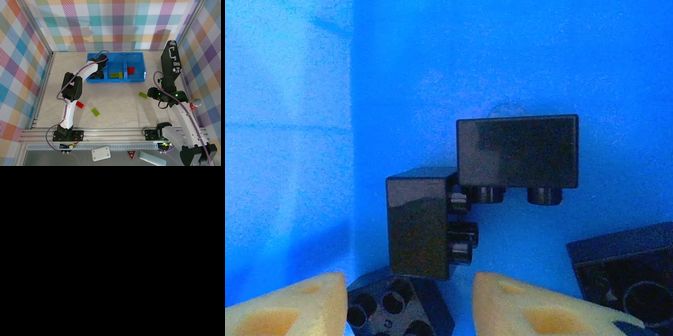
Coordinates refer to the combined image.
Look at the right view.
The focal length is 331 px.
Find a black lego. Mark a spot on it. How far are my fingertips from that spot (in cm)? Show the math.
Where the fingertips would meet: pixel (408, 290), depth: about 9.3 cm
Black lego: pixel (398, 325), depth: about 11.9 cm
Ahead = object depth - fingertip depth = 11.9 - 9.3 = 2.6 cm
Right of the fingertips: about -0.3 cm
Down from the fingertips: about 2.3 cm
Distance = sqrt(ahead^2 + right^2 + down^2) = sqrt(2.6^2 + (-0.3)^2 + 2.3^2) = 3.5 cm
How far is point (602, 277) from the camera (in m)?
0.094
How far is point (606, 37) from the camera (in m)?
0.105
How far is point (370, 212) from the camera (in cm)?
13.7
